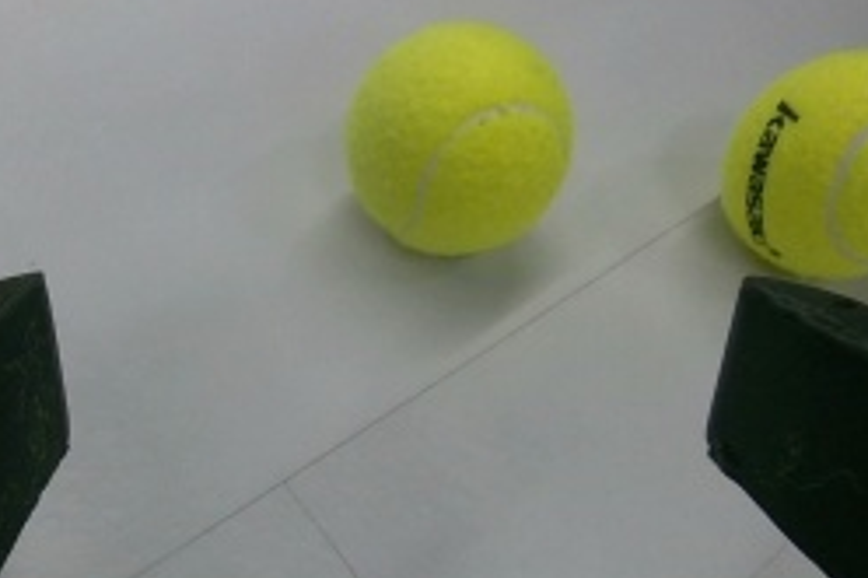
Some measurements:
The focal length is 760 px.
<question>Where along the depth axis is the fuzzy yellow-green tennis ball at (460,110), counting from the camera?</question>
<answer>19.6 centimeters.</answer>
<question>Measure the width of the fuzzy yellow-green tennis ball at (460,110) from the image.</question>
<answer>6.2 centimeters.</answer>
